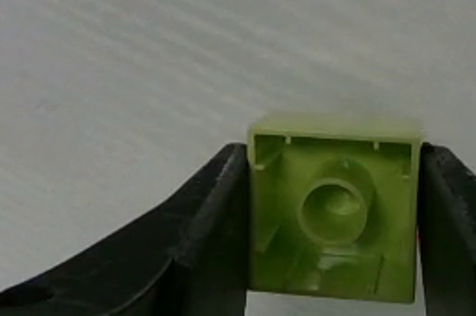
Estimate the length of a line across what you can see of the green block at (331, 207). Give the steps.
Real span ~ 3.3 cm
Opposite edges: (327, 295), (336, 117)
Span in pixels = sqrt((336 - 327)**2 + (295 - 117)**2) = 178 px
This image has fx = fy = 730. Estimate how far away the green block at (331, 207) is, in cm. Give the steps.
Depth = focal length * real span / span in pixels = 730 * 3.3 / 178 = 13.5 cm
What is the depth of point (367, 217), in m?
0.135
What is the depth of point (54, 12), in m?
0.171
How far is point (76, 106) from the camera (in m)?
0.173
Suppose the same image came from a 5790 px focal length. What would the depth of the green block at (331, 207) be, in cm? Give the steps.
Depth = focal length * real span / span in pixels = 5790 * 3.3 / 178 = 107.3 cm
